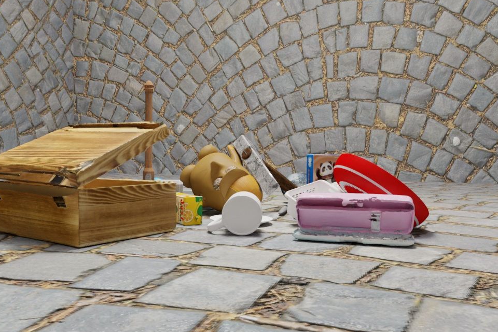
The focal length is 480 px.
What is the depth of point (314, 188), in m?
0.990
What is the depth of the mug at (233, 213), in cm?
90.6
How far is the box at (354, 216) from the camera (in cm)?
82.1
